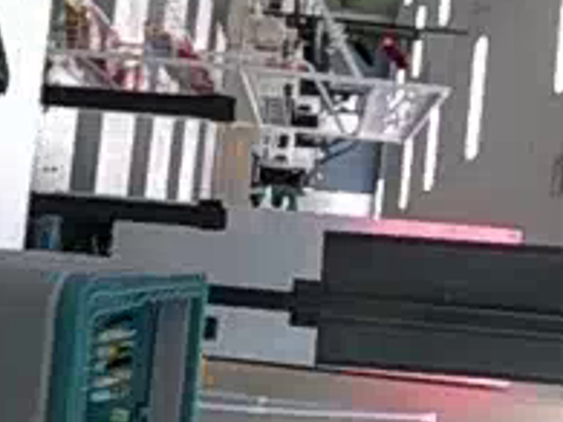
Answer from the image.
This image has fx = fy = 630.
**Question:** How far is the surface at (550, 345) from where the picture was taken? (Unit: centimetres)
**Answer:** The depth is 150.0 cm.

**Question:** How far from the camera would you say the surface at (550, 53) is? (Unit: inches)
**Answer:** Roughly 186.0 in.

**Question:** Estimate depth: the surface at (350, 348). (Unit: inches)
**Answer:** It's about 61.1 in away.

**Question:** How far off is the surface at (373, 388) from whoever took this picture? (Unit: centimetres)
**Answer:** I'd say 223.3 cm.

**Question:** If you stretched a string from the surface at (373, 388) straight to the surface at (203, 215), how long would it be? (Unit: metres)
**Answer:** Roughly 0.952 m in a straight line.

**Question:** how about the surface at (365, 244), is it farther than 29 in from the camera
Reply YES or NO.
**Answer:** YES.

